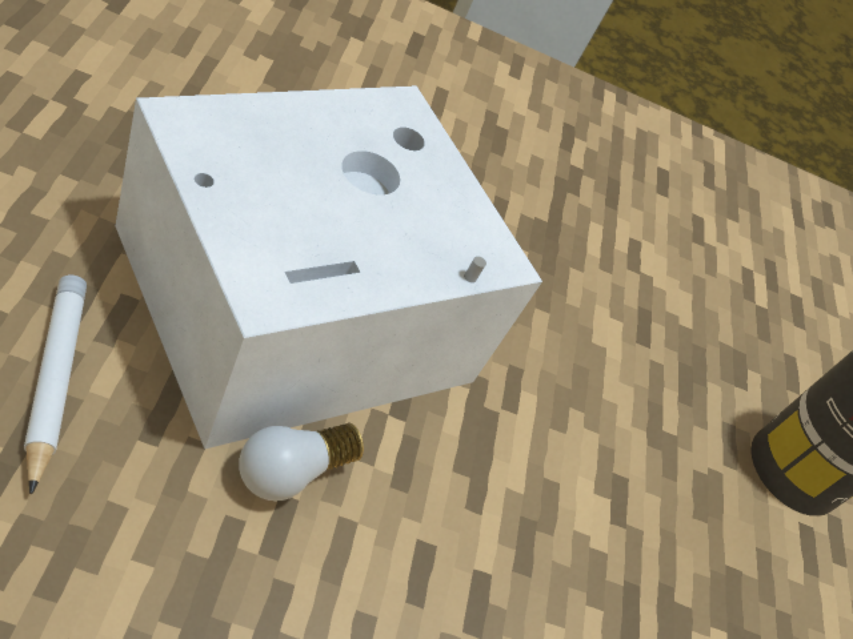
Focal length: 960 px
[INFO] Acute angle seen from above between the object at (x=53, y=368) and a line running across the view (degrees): 85
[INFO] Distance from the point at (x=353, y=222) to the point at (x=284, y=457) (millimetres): 98
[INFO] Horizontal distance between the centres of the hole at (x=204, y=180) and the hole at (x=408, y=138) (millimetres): 104
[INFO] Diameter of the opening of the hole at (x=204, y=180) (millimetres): 8
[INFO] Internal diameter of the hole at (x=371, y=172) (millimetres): 26
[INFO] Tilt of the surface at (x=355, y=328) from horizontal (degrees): 90
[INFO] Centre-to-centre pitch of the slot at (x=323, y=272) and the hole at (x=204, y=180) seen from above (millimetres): 60
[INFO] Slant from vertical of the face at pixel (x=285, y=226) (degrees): 90
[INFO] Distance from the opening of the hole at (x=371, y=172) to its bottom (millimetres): 13
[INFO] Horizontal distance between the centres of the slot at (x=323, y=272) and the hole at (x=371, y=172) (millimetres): 66
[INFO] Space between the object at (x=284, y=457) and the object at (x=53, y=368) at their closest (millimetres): 69
